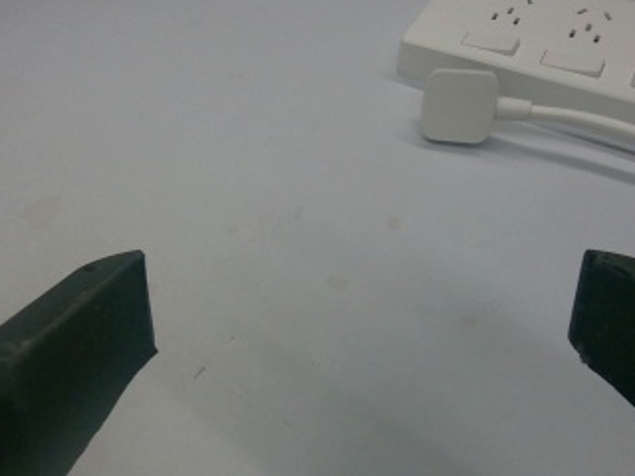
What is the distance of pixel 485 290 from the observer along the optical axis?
0.615 feet

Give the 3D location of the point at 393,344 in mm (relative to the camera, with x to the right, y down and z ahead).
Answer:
(32, 44, 178)

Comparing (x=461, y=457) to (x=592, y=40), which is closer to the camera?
(x=461, y=457)

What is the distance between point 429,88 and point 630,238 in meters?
0.117

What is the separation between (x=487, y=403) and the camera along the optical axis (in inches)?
6.40

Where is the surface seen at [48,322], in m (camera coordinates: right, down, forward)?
(-0.040, 0.013, 0.064)

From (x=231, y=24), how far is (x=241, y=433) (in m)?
0.284

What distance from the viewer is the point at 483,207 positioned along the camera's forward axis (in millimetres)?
211

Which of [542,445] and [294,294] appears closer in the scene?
[542,445]

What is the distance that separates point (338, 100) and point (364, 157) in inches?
1.99

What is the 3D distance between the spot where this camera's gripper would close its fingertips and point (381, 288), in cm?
8.4

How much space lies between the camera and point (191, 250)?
0.212 metres

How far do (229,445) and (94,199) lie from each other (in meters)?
0.153

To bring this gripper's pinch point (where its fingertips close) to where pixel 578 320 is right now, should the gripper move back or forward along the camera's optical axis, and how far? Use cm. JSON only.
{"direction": "back", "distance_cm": 2.5}

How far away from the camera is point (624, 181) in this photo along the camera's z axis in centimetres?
21.3

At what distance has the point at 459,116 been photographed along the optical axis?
0.726 ft

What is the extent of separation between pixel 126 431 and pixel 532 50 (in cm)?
27.2

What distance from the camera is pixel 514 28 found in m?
0.247

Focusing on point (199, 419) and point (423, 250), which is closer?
point (199, 419)

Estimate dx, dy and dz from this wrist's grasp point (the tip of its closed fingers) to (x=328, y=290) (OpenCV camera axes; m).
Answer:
(-0.004, 0.017, 0.082)

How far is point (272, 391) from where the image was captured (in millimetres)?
172

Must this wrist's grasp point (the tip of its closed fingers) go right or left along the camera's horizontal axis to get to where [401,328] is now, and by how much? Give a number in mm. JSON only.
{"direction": "right", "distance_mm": 26}

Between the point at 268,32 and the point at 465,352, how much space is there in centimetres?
25.7

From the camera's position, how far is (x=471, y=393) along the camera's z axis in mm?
165

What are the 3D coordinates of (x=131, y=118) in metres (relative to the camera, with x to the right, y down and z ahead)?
(-0.117, -0.076, 0.272)

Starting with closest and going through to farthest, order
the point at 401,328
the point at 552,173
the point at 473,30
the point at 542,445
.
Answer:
1. the point at 542,445
2. the point at 401,328
3. the point at 552,173
4. the point at 473,30

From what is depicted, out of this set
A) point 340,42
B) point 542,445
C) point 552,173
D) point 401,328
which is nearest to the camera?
point 542,445
